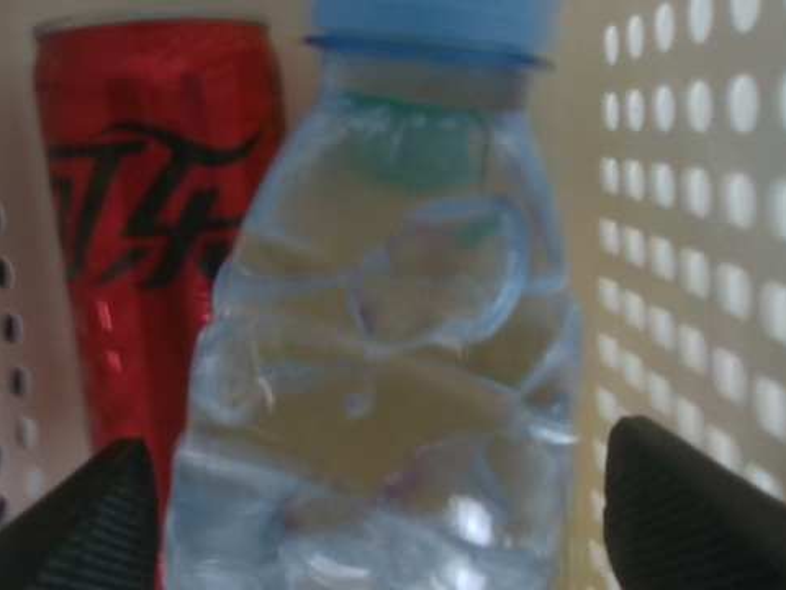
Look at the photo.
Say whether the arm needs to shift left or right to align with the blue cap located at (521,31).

Right.

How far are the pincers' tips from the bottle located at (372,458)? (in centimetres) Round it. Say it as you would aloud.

Seven centimetres.

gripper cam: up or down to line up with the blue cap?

Up.

